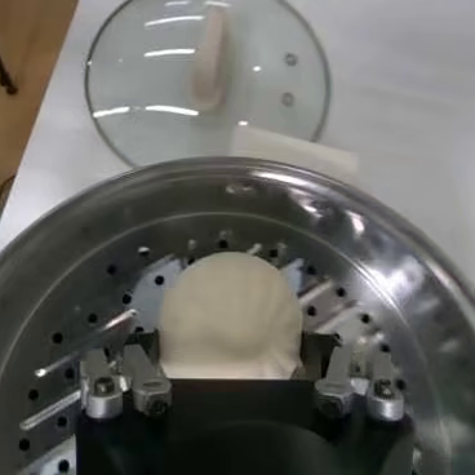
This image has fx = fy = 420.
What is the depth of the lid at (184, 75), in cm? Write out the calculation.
True span ~ 29.2 cm
Edges: (83, 90), (325, 55)
Span in the image = sqrt((325 - 83)**2 + (90 - 55)**2) = 245 px
Depth = focal length * true span / span in the image = 420 * 29.2 / 245 = 50.1 cm
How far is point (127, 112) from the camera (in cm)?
48.0
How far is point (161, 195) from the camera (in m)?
0.244
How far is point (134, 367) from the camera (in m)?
0.165
